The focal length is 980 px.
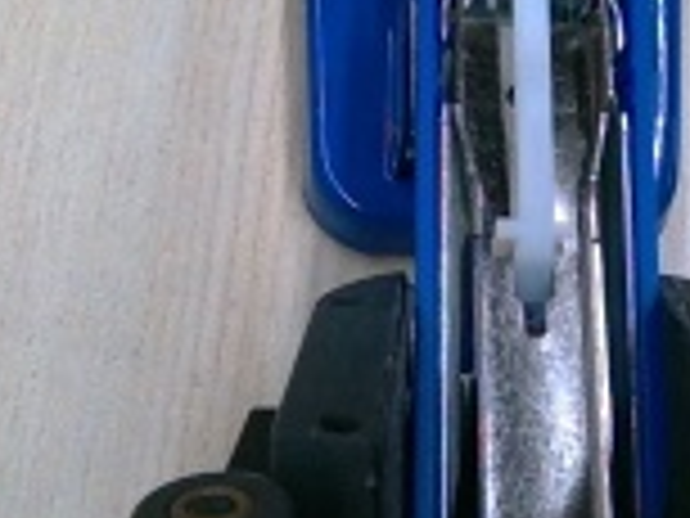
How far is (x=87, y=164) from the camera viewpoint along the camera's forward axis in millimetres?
137

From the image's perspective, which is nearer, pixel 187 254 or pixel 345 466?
pixel 345 466

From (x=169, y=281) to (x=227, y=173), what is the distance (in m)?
0.017

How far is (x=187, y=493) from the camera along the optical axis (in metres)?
0.072

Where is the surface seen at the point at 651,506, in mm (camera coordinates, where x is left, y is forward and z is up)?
(-27, 82, -22)

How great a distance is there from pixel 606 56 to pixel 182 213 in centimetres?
6.3

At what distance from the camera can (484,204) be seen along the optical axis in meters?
0.093

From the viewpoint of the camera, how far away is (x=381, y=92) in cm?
13.0

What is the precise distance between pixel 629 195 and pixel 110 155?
0.075 m

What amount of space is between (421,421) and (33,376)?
6.3cm

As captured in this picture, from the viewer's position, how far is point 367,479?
7.2 cm

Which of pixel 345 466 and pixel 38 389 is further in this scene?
pixel 38 389

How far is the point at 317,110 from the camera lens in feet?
0.427

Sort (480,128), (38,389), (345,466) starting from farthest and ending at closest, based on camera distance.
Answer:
(38,389) > (480,128) > (345,466)

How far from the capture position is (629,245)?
9.0cm

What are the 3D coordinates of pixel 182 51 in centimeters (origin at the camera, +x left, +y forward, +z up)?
(2.2, 14.2, 2.8)

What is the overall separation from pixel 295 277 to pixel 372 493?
0.205ft

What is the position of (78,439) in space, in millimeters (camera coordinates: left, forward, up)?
(33, 127, -23)

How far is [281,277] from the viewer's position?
0.436 feet

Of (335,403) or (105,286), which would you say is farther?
(105,286)

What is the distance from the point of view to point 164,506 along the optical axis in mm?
70

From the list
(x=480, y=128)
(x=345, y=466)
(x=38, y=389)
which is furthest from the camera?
(x=38, y=389)

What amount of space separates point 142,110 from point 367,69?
3.2cm
